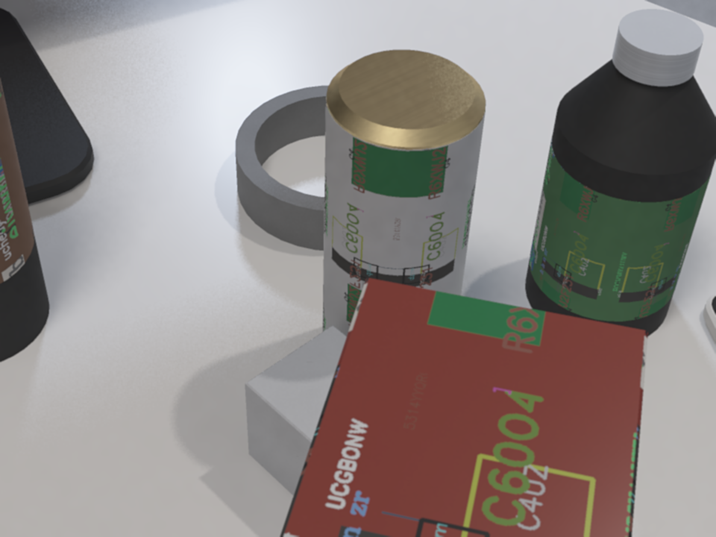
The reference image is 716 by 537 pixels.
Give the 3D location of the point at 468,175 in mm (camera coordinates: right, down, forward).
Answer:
(37, -31, 389)

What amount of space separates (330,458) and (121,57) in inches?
17.62

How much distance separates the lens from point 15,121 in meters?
0.565

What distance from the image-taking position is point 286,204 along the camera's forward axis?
50.8 cm

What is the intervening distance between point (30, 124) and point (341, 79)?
0.772 ft

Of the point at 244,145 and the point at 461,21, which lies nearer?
the point at 244,145

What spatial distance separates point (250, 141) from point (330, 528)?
0.347 metres

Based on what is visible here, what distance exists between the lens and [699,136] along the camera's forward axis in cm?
42.4

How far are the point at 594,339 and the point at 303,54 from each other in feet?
1.364

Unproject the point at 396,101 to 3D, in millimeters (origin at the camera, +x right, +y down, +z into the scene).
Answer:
(12, -54, 377)

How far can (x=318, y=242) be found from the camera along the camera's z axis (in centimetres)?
51.8

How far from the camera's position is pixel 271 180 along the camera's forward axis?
1.697 feet

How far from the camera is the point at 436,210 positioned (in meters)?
0.389

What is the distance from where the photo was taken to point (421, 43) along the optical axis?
64.3 cm

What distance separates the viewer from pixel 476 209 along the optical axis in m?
0.545

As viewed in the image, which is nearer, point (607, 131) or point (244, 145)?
point (607, 131)

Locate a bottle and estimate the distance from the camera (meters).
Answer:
[625,179], 0.424 meters

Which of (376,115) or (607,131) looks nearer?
(376,115)
